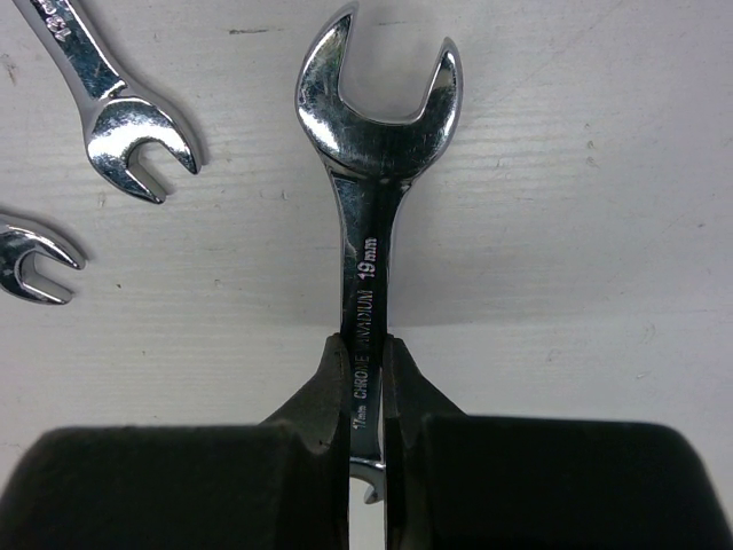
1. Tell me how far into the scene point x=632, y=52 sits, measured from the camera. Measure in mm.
Roughly 112 mm
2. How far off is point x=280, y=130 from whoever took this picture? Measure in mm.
Roughly 122 mm
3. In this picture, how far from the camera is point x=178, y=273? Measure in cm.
Roughly 14.7 cm
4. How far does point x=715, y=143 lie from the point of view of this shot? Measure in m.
Roughly 0.125 m
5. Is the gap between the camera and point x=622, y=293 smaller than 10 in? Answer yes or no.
Yes
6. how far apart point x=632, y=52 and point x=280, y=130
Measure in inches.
Roughly 3.7 in
